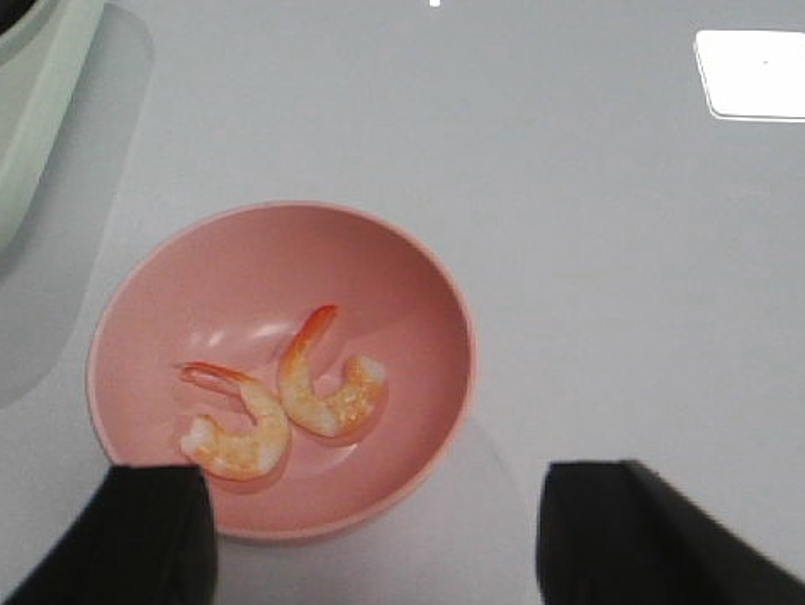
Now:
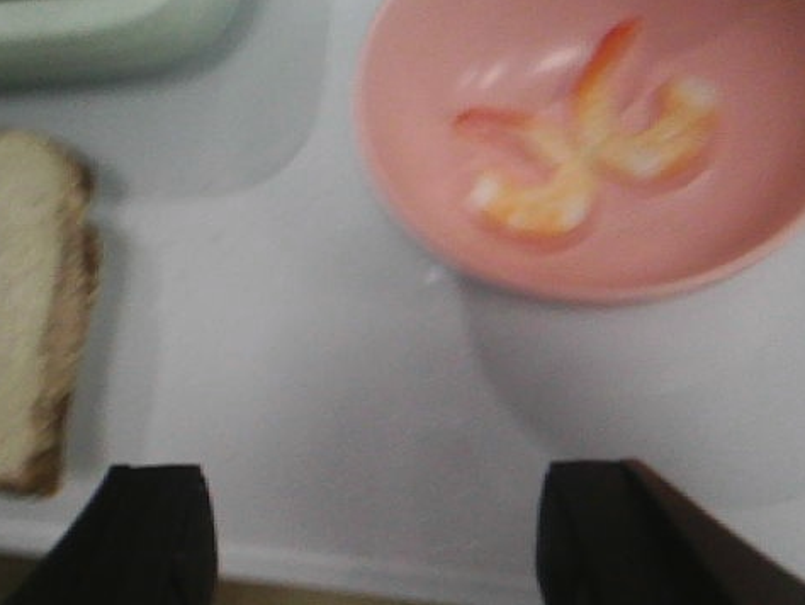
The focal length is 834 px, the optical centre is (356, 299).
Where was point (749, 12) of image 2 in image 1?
[408, 314]
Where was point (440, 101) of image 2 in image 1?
[170, 353]
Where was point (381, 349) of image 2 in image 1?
hidden
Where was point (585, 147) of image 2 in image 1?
[286, 402]
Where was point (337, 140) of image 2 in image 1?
[78, 375]
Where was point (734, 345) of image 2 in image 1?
[391, 579]
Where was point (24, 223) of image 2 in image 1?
out of view
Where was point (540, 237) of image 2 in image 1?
[241, 476]
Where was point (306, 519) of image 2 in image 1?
out of view
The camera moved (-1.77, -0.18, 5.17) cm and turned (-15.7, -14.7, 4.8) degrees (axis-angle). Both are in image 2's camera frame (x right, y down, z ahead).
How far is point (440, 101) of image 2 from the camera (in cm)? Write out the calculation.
Match in image 1: (170, 353)
Lens distortion: small
With the camera's turn undone = (170, 353) rotated by (15.7, 14.7, -4.8) degrees = (382, 129)
Disparity in x = 382 - 440 = -58 px
Pixels from centre = 382 - 356 = 26 px
Depth = (focal length * move right - pixels from centre * move ahead) / disparity = (834 * (-1.77) - 26 * 5.17) / (-58) = (-1476.18 - 134.42) / (-58) = -1610.6 / (-58) = 27.8 cm
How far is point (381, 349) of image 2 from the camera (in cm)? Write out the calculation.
Match in image 1: hidden, so can't triangulate
Depth by eye: about 28.9 cm
